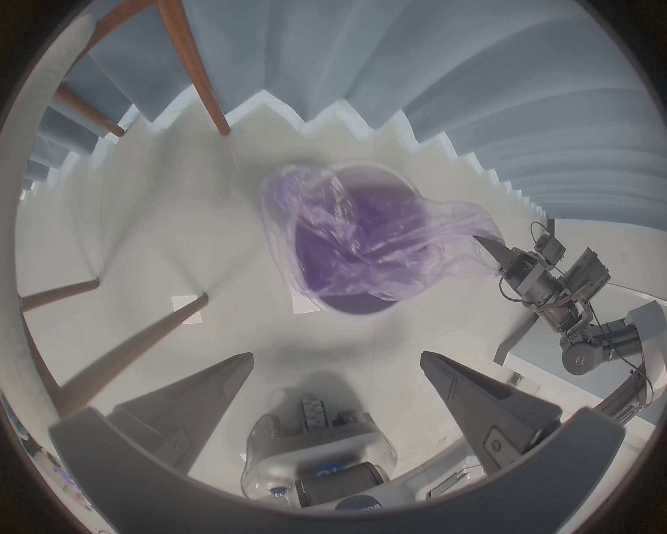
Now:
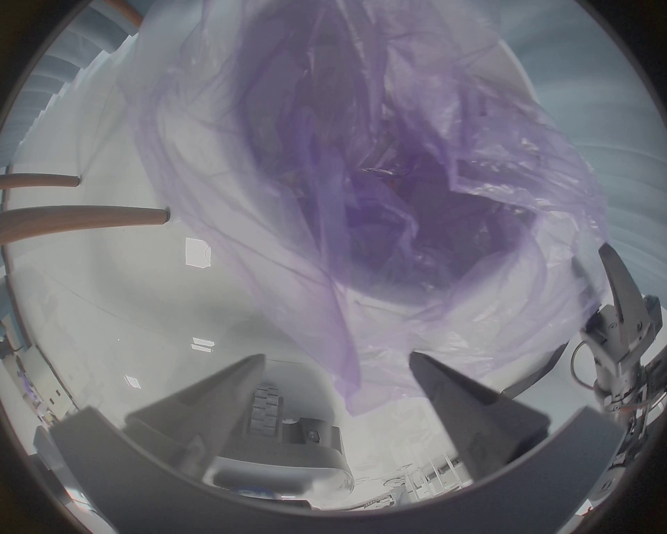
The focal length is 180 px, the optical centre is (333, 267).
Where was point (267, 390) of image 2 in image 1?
[309, 397]
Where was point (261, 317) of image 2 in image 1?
[292, 346]
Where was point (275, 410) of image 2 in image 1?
[320, 408]
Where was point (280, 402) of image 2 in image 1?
[322, 403]
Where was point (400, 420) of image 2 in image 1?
[415, 395]
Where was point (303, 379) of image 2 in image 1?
[331, 381]
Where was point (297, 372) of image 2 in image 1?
[326, 378]
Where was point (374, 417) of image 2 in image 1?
[393, 398]
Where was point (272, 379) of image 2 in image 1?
[309, 389]
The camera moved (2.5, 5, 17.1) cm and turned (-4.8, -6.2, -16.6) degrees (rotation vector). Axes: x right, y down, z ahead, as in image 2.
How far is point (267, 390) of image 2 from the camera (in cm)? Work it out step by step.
Match in image 1: (309, 397)
Lens distortion: too large to triangulate
Depth by eye ~ 34.9 cm
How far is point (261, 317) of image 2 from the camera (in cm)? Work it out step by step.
Match in image 1: (292, 346)
Lens distortion: small
With the camera's turn undone = (292, 346) rotated by (4.8, 6.2, 16.6) degrees = (295, 316)
Shift in x = 295 - 261 = 34 px
Pixels from centre = 295 - 333 = -38 px
Depth = (focal length * move right - pixels from centre * move ahead) / shift = (180 * 2.5 - (-38) * 17.1) / 34 = (450 - (-649.8)) / 34 = 1099.8 / 34 = 32.3 cm
